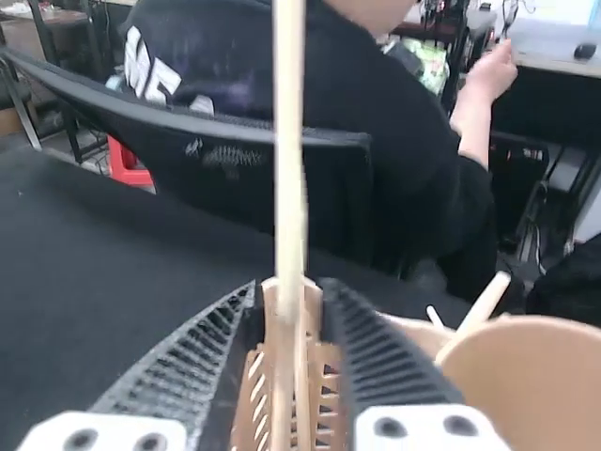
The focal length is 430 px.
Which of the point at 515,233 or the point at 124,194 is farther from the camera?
the point at 515,233

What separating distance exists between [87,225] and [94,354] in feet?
0.550

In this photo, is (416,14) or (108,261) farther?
(416,14)

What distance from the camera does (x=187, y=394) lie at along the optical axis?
3.28 inches

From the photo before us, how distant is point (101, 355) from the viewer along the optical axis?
1.033ft

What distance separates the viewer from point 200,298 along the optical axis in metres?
0.362

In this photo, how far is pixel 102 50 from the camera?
6.081ft

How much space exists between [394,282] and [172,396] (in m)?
0.339

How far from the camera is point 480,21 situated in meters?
1.050

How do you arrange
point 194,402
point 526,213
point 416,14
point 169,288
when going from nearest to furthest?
1. point 194,402
2. point 169,288
3. point 416,14
4. point 526,213

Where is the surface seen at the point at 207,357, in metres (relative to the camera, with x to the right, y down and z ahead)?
(-0.019, 0.030, 0.094)

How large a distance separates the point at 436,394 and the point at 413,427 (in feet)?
0.043

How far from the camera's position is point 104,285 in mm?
372

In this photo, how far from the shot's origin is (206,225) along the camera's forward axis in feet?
1.447

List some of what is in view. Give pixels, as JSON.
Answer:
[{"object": "held chopstick", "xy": [288, 114]}]

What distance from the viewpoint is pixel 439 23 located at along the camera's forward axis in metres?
0.952

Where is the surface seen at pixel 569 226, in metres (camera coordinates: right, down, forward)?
(1.047, 0.026, 1.631)

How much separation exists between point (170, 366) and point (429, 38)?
1042mm
